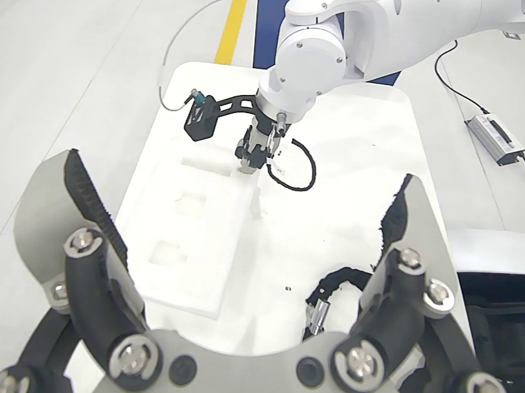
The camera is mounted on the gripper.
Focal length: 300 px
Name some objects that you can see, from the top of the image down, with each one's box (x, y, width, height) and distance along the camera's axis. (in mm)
- silver power adapter: [466, 113, 59, 53]; 1384 mm
- white foam tray: [120, 134, 139, 185]; 484 mm

